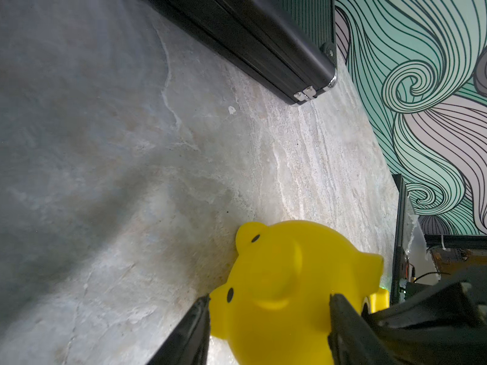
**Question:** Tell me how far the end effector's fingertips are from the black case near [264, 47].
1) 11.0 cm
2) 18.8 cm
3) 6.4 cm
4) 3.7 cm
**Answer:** 2

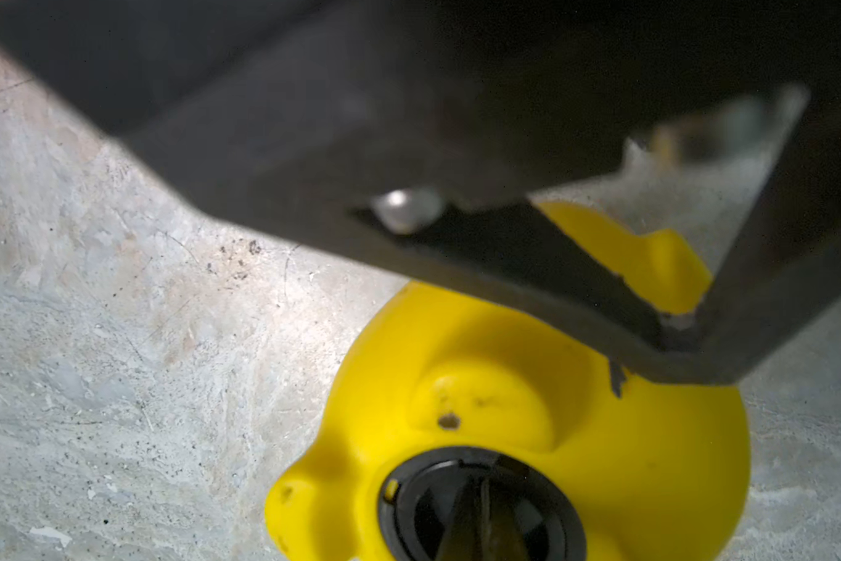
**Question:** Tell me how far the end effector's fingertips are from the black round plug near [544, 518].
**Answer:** 1.7 cm

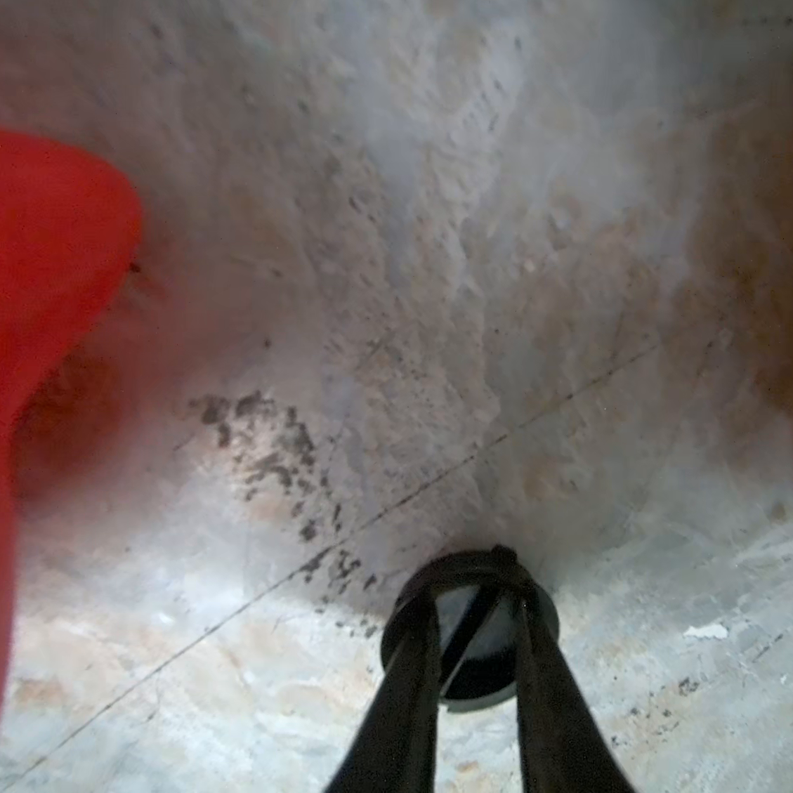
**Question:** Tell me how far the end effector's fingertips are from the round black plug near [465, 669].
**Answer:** 0.9 cm

